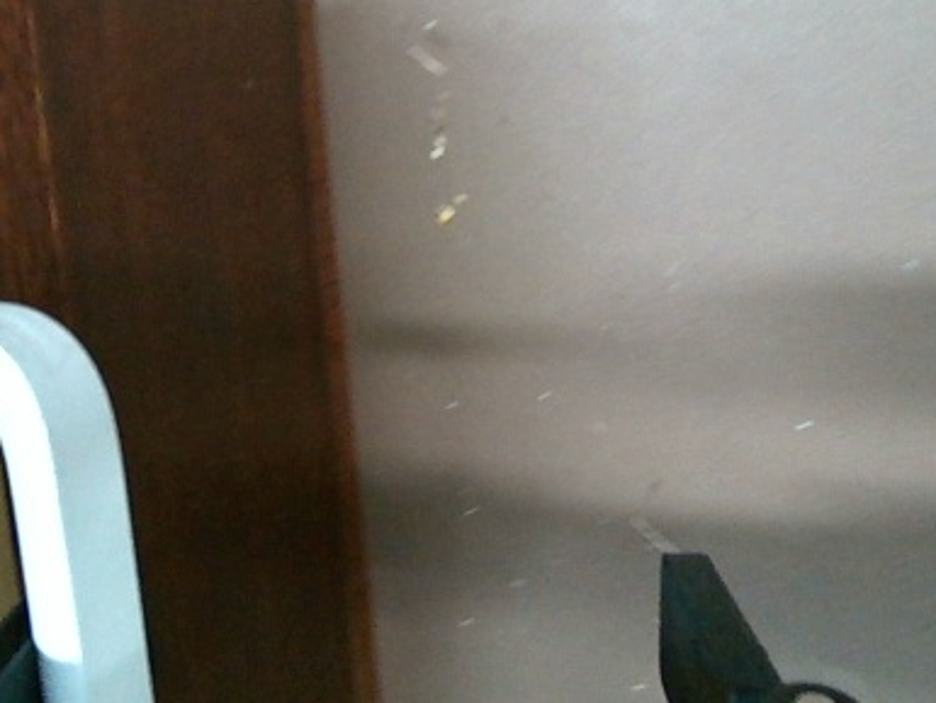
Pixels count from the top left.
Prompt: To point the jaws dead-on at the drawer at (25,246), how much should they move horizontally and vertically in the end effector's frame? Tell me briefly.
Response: It's 6.4 cm left and 6.0 cm up.

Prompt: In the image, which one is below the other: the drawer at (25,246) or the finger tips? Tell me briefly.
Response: The finger tips appear below the drawer at (25,246) in the image.

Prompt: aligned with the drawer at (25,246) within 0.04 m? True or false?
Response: false

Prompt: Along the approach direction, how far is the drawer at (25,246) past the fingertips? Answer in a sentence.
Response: Moving straight along its axis, the tool tip reaches the level of the drawer at (25,246) after 0.7 cm.

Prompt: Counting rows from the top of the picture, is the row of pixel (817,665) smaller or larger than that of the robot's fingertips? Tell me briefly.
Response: The row number is larger for pixel (817,665).

